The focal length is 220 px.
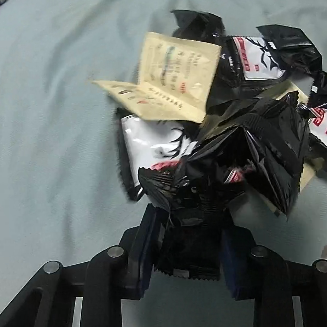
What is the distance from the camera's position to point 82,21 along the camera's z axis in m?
0.222

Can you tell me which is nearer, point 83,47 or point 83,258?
point 83,258

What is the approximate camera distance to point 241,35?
18.0 centimetres

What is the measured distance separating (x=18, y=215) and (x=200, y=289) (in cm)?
14.4

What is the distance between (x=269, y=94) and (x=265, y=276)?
137 mm

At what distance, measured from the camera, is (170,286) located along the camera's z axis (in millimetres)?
118

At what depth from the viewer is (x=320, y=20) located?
0.185 meters

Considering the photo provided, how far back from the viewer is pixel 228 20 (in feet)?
0.626

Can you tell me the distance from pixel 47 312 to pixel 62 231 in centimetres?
9.6

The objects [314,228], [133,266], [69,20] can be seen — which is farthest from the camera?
[69,20]

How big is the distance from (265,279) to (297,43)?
0.181m

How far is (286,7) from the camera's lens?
197mm

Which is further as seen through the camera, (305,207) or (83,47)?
(83,47)

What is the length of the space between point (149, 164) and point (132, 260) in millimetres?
52

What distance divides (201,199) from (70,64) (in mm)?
191

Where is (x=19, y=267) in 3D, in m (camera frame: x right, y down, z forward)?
(-0.114, 0.081, 0.128)

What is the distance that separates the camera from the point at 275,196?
2.91 inches

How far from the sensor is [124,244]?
0.086 m

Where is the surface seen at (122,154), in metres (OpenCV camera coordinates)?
(-0.022, -0.005, 0.116)

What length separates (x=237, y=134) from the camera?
77 mm

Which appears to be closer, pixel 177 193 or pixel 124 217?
pixel 177 193

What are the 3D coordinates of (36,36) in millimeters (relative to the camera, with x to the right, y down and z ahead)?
(-187, -174, 232)

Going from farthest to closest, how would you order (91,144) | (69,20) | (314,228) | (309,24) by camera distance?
1. (69,20)
2. (309,24)
3. (91,144)
4. (314,228)
